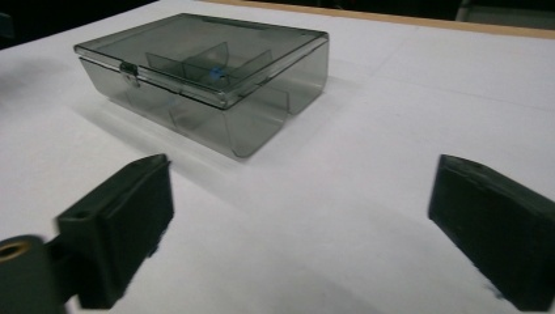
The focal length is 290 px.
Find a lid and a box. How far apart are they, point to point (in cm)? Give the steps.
Lid: at (207, 56), depth ≈ 28.4 cm
Box: at (225, 93), depth ≈ 15.7 cm
Offset in the image plane ≈ 7.7 cm
Depth offset = 28.4 - 15.7 = 12.7 cm
Distance = sqrt(offset in the image plane^2 + depth offset^2) = sqrt(7.7^2 + 12.7^2) = 14.9 cm
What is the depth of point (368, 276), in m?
0.13
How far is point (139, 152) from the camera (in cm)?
21.1
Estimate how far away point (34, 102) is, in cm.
28.9
